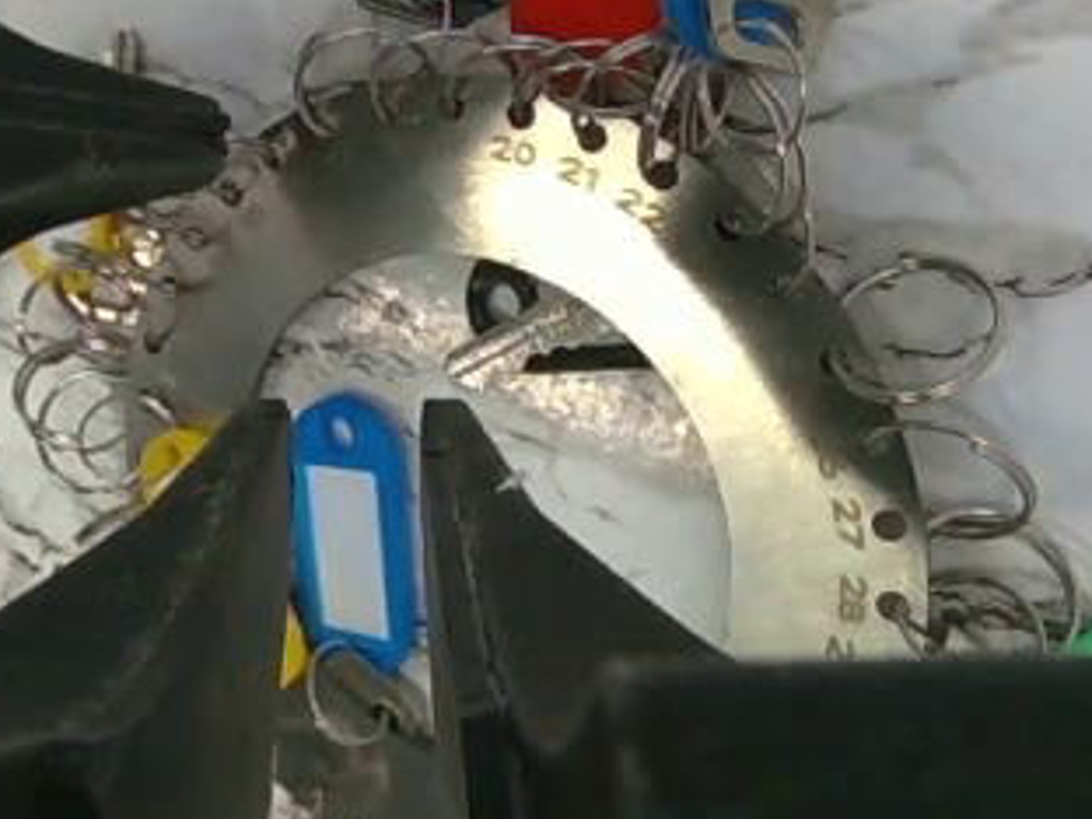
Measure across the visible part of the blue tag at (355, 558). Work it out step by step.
True span ≈ 4.5 cm
Endpoints: (344, 393), (362, 651)
Span in pixels = √((362 − 344)² + (651 − 393)²) = 259 px
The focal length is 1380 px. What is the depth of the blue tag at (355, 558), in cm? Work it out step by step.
Depth = focal length × true span / span in pixels = 1380 × 4.5 / 259 = 24.0 cm
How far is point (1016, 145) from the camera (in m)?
0.18
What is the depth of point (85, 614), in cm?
8.8
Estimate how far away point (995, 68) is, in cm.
17.7
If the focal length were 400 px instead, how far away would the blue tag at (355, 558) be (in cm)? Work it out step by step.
Depth = focal length × true span / span in pixels = 400 × 4.5 / 259 = 6.9 cm
